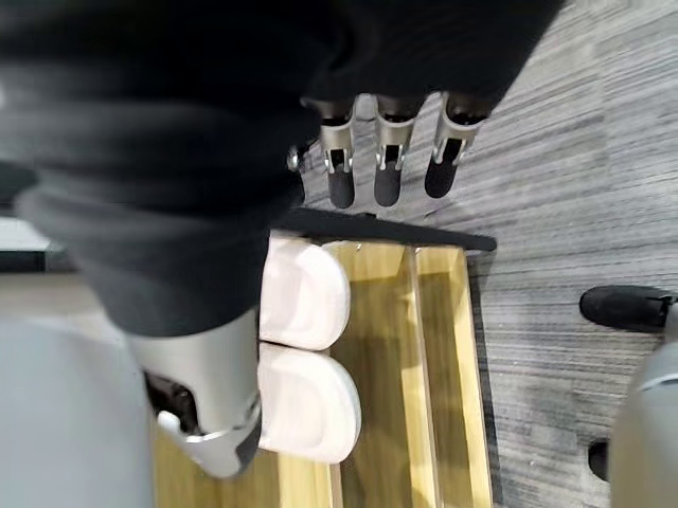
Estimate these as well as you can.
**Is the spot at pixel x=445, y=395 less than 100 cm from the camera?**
Yep.

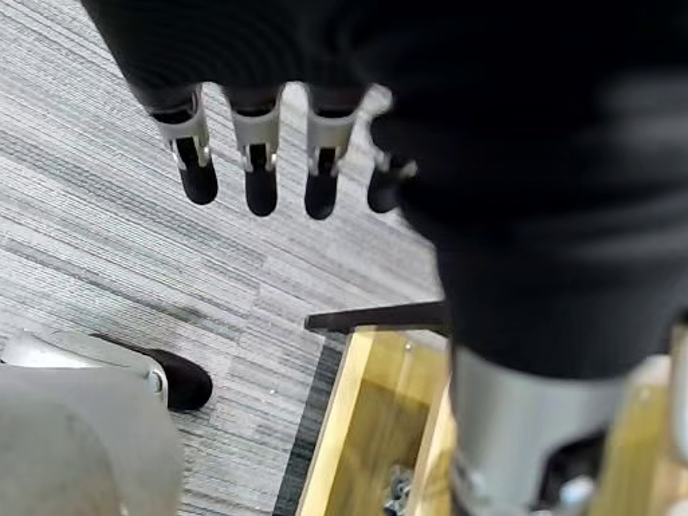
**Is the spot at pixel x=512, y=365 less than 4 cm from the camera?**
Nope.

